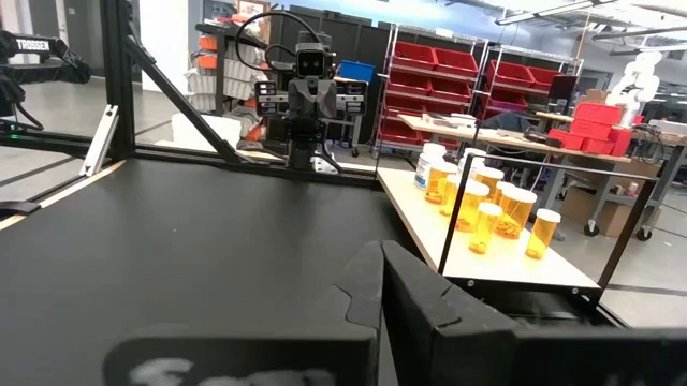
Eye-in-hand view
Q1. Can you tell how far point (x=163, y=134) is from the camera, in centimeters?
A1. 345.2 cm

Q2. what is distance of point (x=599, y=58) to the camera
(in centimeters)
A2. 452.9 cm

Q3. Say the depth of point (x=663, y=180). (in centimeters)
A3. 302.9 cm

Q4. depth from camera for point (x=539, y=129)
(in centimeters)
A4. 333.9 cm

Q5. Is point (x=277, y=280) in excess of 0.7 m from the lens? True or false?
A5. False

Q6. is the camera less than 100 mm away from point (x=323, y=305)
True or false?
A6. True

